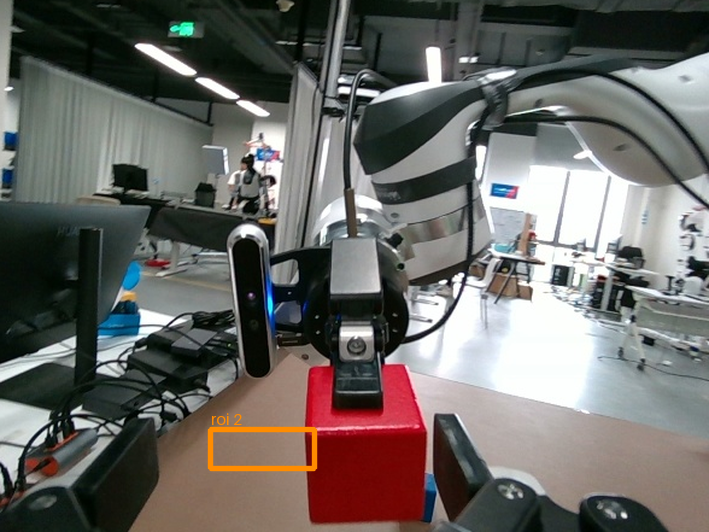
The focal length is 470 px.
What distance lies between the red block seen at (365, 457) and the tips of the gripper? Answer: About 11.0 cm
